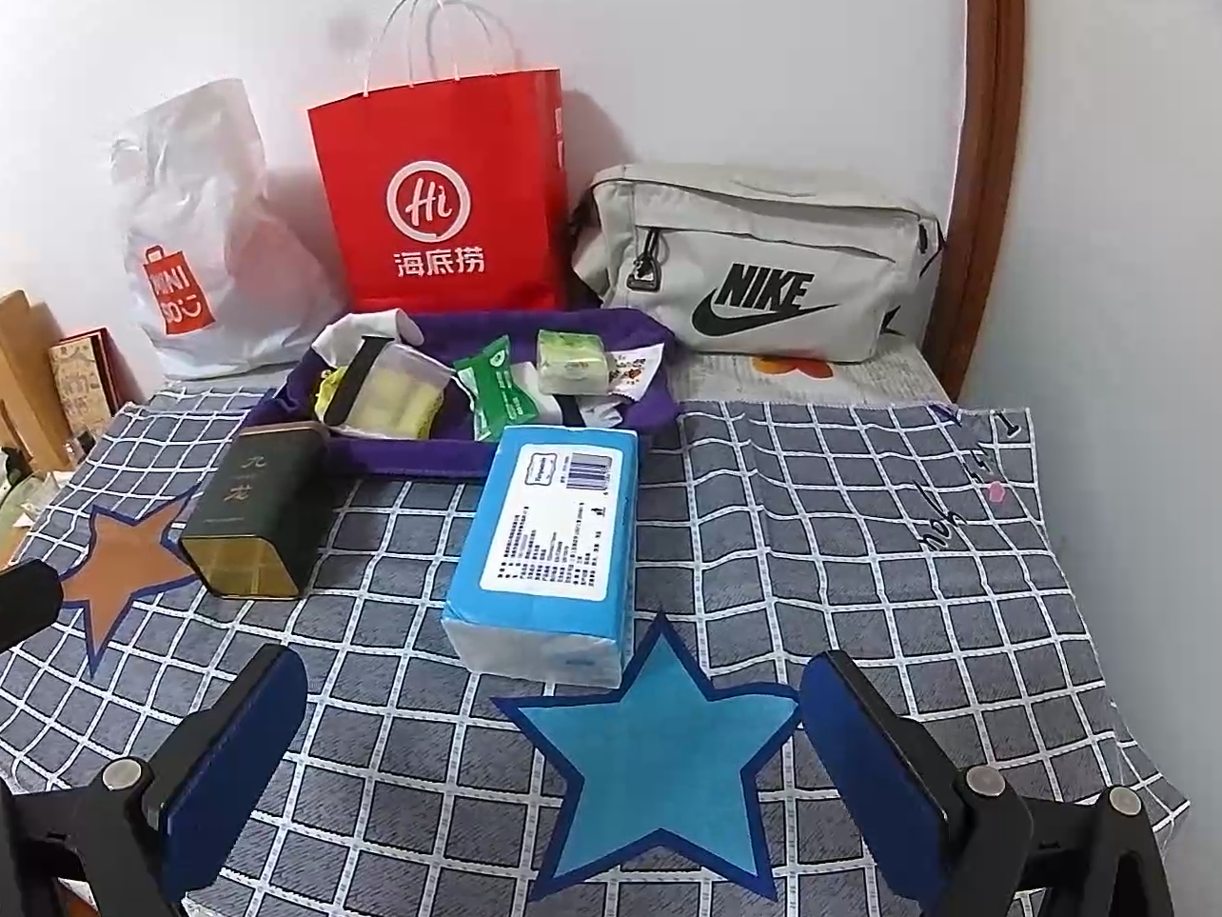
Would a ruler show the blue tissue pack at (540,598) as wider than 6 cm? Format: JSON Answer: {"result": true}
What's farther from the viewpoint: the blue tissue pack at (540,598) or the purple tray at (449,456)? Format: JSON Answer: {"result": "purple tray"}
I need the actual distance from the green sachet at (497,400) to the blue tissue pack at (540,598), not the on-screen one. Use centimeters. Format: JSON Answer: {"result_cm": 21.0}
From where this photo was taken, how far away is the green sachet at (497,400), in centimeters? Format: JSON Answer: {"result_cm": 45.4}
